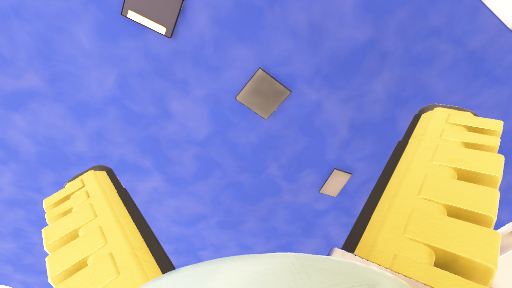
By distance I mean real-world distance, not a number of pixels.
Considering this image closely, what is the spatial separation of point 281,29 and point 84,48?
0.219 m

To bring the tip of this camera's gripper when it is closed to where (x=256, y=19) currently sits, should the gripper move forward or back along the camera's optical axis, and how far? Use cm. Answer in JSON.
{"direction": "forward", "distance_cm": 19.2}

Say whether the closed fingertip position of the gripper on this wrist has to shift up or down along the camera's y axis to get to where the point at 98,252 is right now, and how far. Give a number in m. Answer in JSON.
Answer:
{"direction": "down", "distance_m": 0.018}

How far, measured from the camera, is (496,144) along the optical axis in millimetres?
79

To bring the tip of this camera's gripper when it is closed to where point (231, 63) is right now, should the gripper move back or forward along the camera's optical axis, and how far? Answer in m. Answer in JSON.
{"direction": "forward", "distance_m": 0.219}

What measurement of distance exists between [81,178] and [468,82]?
41.0 centimetres

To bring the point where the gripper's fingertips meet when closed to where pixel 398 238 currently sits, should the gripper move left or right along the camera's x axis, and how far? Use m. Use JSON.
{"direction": "right", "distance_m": 0.027}

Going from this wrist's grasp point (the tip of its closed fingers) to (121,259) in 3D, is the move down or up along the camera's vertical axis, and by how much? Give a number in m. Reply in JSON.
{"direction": "down", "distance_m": 0.019}

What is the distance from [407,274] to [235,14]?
0.303 metres

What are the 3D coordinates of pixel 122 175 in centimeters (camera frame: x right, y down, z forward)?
(-19.5, 4.6, 42.9)

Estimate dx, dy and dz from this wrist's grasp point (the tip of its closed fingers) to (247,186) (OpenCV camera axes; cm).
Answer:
(-1.5, 5.5, 32.5)

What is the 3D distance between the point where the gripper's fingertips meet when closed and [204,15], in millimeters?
245

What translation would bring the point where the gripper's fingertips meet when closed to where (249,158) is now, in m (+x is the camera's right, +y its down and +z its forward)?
(-0.012, 0.011, 0.295)

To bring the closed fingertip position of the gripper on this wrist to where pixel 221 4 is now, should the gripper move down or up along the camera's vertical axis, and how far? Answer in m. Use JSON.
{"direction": "up", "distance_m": 0.153}

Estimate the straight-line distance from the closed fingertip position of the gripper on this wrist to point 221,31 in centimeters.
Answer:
24.1

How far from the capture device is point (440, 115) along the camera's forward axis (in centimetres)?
9.3

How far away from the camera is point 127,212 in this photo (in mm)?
90

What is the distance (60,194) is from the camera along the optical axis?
0.332 ft

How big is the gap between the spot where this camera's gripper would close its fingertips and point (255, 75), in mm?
241

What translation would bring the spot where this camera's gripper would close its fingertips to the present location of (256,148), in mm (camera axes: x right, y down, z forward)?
(-2, -3, 286)
